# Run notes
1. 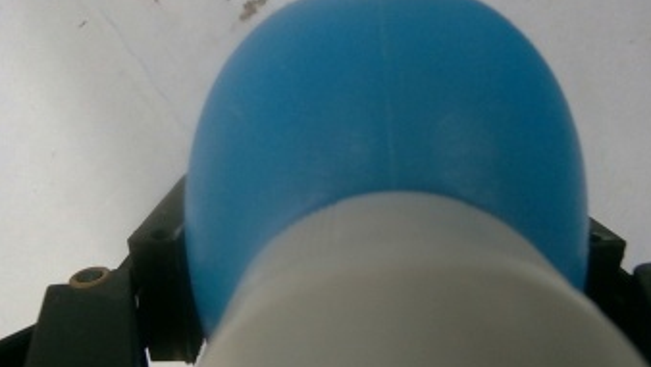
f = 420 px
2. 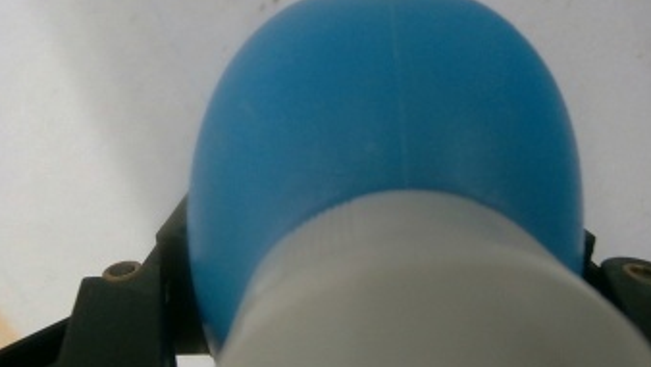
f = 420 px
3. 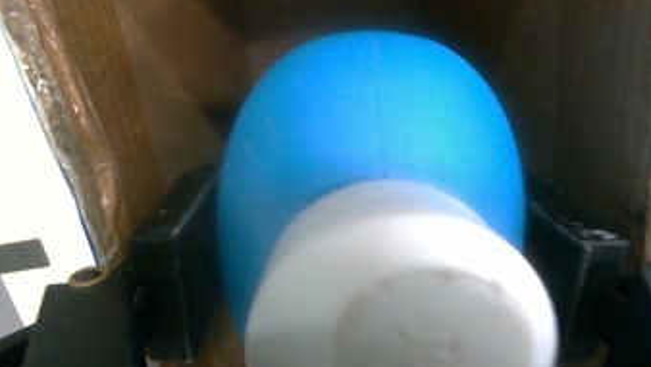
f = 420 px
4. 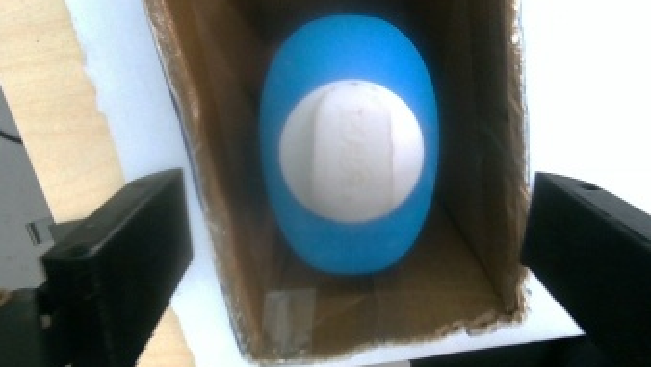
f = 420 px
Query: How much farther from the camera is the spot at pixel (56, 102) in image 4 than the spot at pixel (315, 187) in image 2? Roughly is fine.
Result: 22 cm
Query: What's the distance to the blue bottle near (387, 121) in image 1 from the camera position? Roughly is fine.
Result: 8 cm
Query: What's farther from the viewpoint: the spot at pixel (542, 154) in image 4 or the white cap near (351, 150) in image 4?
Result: the spot at pixel (542, 154) in image 4
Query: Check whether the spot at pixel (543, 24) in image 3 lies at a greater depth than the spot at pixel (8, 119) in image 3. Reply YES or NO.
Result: NO
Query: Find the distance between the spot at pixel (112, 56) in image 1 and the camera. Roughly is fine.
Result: 20 cm
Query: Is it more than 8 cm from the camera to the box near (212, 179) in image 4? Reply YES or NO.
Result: YES
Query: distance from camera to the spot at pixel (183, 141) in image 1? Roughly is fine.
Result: 22 cm
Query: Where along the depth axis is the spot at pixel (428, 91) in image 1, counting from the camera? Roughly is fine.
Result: 9 cm
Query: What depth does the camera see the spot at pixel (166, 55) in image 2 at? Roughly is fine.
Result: 21 cm
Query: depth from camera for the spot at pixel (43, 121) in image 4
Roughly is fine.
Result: 31 cm
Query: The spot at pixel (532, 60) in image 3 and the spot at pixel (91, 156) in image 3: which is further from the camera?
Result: the spot at pixel (532, 60) in image 3
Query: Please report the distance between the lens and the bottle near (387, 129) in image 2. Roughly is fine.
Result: 9 cm
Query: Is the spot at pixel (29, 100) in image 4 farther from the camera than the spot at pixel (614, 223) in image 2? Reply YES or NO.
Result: YES
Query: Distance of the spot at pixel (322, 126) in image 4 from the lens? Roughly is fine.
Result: 9 cm
